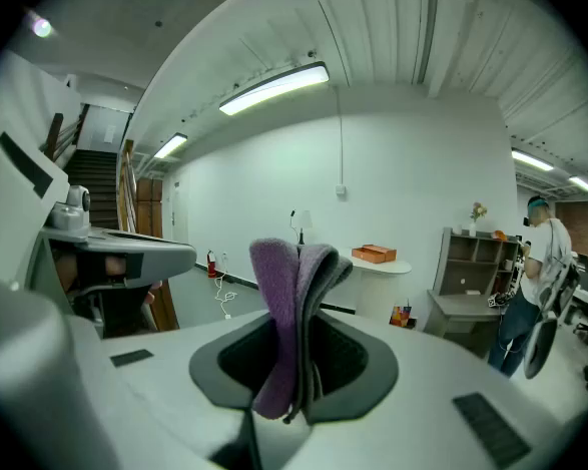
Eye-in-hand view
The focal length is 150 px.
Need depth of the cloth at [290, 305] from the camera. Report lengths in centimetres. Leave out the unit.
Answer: 8.8
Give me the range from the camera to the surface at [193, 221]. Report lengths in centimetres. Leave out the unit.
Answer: 272.1
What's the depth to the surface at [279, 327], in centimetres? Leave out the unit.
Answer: 8.6
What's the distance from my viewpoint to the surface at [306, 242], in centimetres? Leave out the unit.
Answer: 165.7
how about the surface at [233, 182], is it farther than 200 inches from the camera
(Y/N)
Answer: N
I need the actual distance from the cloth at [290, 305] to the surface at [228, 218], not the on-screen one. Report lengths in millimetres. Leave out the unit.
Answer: 2352
